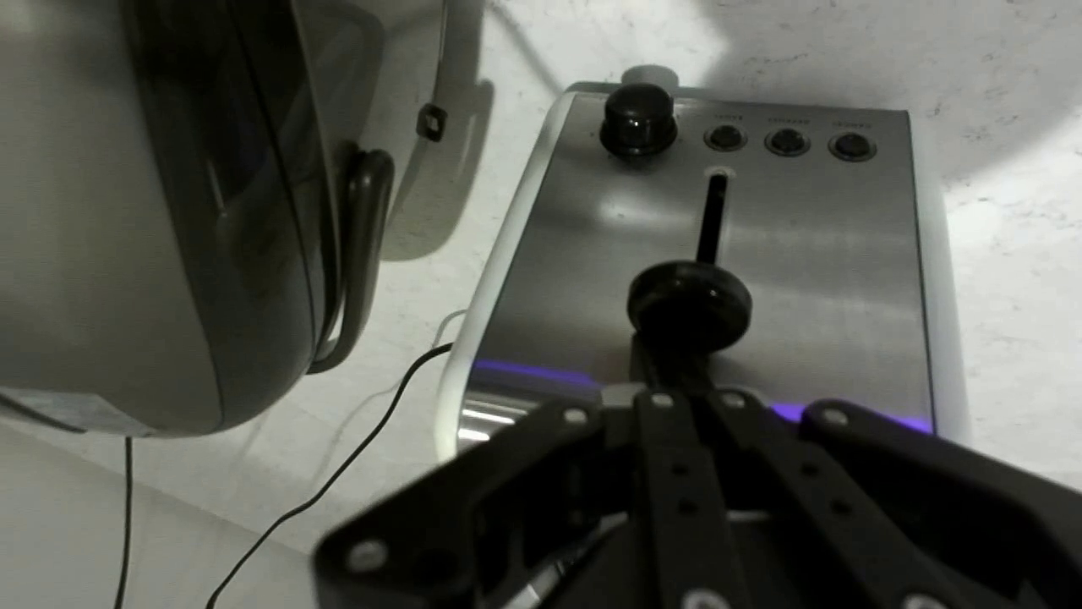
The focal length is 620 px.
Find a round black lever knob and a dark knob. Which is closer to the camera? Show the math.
Round black lever knob: at (689, 299), depth ≈ 16.1 cm
Dark knob: at (640, 123), depth ≈ 22.9 cm
Comparison: 16.1 < 22.9
Closer: round black lever knob
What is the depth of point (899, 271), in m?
0.193
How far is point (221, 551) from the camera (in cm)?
69.8
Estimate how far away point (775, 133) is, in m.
0.234
